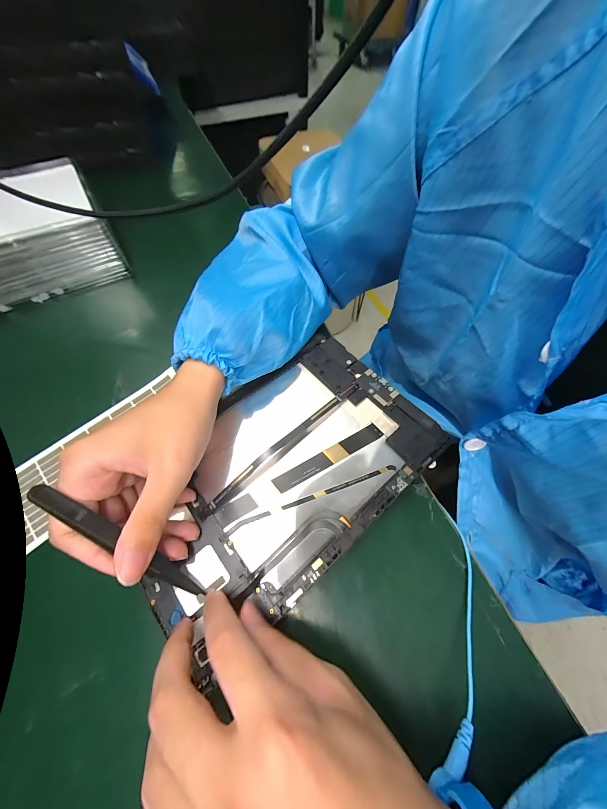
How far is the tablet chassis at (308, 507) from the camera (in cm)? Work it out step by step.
Opposite edges: (392, 385), (159, 627)
True size across the view ≈ 26.3 cm
Apparent size = √((392 - 159)² + (627 - 385)²) = 336 px
Focal length ≈ 280 px
Depth = focal length × true size / apparent size = 280 × 26.3 / 336 = 21.9 cm
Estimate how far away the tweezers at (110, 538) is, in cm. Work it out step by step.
Opposite edges: (33, 486), (204, 595)
True size across the view ≈ 11.4 cm
Apparent size = √((204 - 33)² + (595 - 486)²) = 203 px
Depth = focal length × true size / apparent size = 280 × 11.4 / 203 = 15.7 cm
